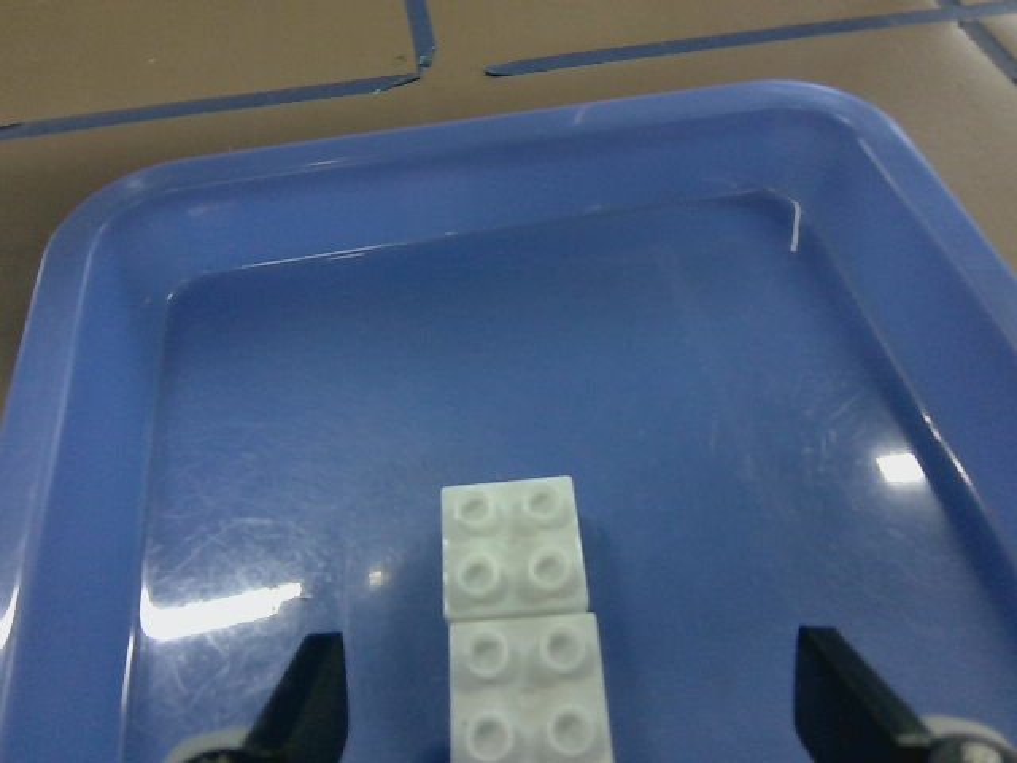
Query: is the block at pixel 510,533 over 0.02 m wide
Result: Yep.
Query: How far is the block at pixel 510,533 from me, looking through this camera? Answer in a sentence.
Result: Relative to the camera, the block at pixel 510,533 sits at a depth of 0.171 m.
